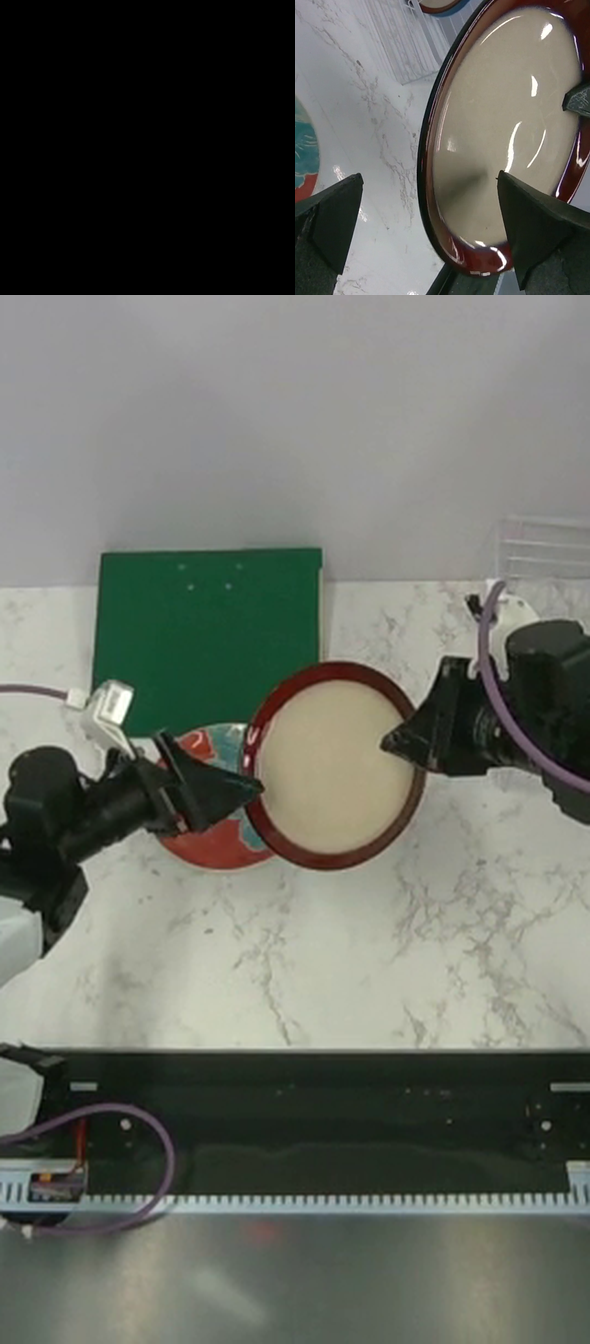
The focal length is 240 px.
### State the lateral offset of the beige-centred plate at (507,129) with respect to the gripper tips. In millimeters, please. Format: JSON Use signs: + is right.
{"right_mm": 56}

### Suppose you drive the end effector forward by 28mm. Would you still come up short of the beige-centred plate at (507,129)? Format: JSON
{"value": true}

